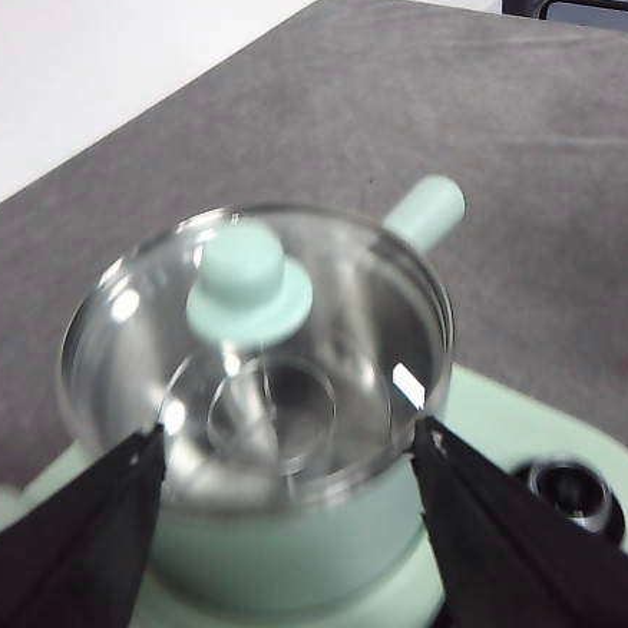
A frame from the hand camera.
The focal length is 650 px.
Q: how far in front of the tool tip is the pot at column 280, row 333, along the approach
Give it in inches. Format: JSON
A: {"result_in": 4.5}
